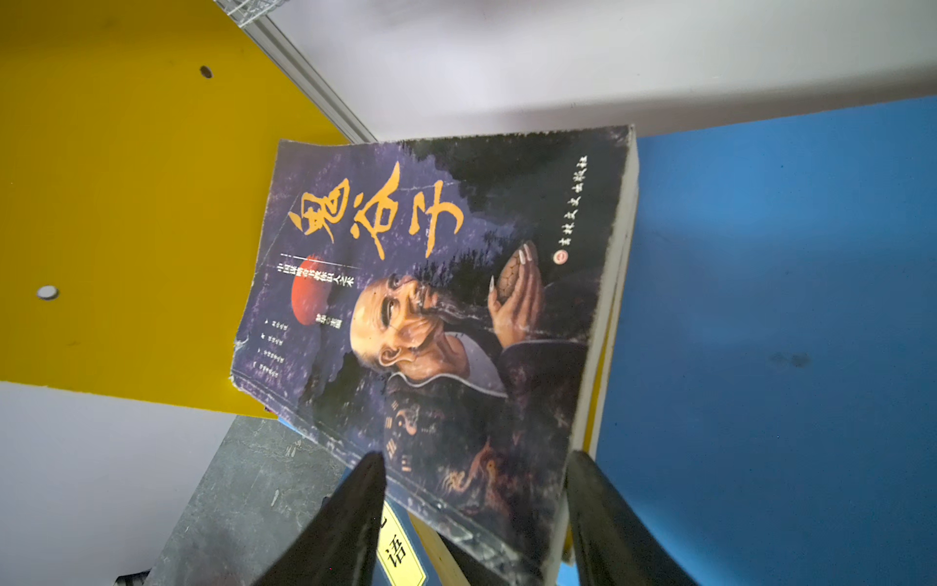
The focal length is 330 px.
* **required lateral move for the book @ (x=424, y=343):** left
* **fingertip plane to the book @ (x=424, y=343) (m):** 0.05
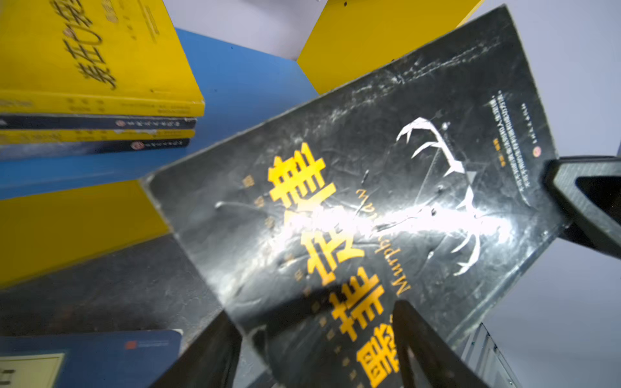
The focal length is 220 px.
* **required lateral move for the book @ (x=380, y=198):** right
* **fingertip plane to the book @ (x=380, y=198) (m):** 0.03
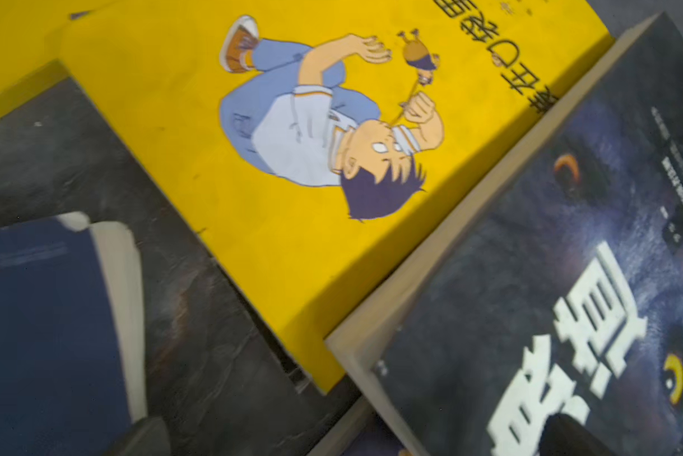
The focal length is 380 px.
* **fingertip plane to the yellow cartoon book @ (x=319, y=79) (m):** 0.10
